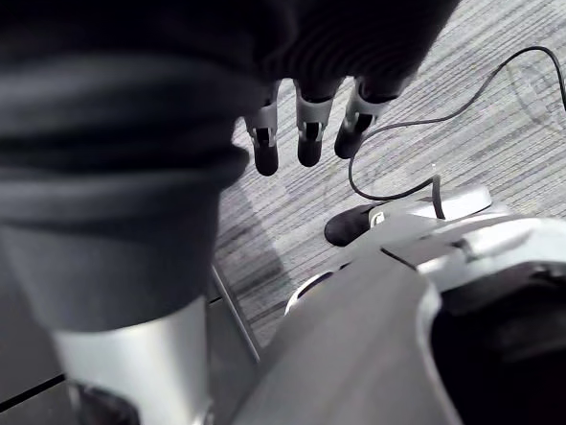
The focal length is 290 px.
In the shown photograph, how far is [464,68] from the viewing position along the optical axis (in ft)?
1.851

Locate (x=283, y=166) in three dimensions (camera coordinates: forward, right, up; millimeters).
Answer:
(671, -1, 106)

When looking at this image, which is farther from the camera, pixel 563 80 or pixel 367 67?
pixel 563 80

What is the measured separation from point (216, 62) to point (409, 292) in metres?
0.069

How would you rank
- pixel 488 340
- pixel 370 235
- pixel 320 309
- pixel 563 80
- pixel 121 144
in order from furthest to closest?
pixel 563 80, pixel 370 235, pixel 320 309, pixel 488 340, pixel 121 144

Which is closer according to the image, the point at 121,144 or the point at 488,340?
the point at 121,144

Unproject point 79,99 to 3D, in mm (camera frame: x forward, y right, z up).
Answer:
(43, -30, 17)

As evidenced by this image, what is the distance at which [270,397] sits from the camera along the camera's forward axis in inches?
2.72

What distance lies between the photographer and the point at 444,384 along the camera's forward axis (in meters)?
0.070

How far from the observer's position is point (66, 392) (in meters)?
0.186

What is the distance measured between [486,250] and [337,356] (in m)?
0.047

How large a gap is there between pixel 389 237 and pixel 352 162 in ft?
1.511

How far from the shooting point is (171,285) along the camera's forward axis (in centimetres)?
6.2

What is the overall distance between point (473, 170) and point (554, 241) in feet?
1.886

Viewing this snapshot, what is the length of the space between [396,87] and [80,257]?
0.100m

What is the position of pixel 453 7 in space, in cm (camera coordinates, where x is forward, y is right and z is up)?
(7.0, 4.0, 4.8)

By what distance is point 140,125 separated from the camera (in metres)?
0.048

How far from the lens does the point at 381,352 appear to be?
0.063m

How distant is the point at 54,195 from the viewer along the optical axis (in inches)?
1.85

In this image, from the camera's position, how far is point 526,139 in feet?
1.768

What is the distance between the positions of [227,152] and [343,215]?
55.6 centimetres

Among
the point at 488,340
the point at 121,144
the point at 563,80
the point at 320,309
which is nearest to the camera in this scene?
the point at 121,144
